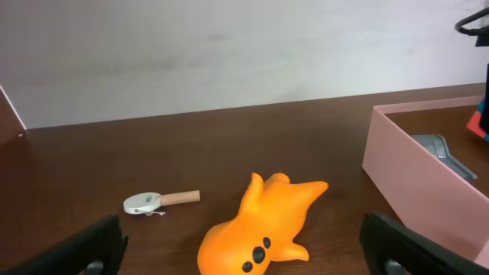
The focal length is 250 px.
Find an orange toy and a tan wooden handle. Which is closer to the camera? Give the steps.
Orange toy: at (247, 241), depth ≈ 21.4 cm
Tan wooden handle: at (186, 197), depth ≈ 34.0 cm
Compare the depths: 21.4 < 34.0
Closer: orange toy
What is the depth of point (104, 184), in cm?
40.2
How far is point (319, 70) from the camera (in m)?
0.585
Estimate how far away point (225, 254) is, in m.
0.206
